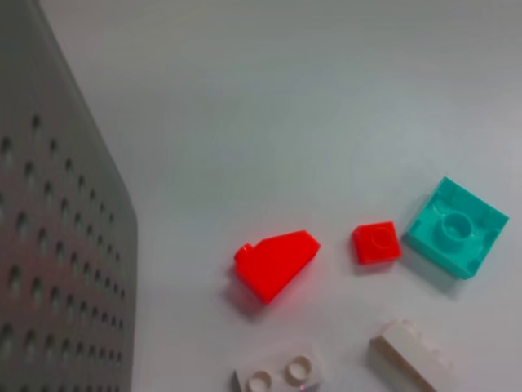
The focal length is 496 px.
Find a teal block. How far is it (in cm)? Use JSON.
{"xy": [453, 228], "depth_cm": 21.8}
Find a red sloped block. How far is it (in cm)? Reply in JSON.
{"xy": [277, 263], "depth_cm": 20.2}
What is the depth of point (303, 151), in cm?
23.5
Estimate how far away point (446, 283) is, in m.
0.215
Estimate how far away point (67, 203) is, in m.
0.120
